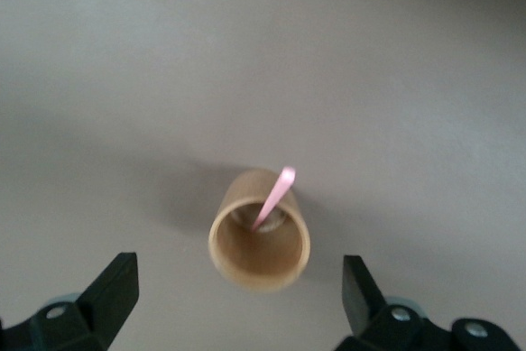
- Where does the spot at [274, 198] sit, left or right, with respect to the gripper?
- Right
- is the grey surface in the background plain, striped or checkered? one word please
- plain
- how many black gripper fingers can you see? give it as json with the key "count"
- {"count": 2}
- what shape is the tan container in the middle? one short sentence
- it's a hollow cylinder with a round opening.
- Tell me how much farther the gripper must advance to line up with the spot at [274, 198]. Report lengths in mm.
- Approx. 79 mm
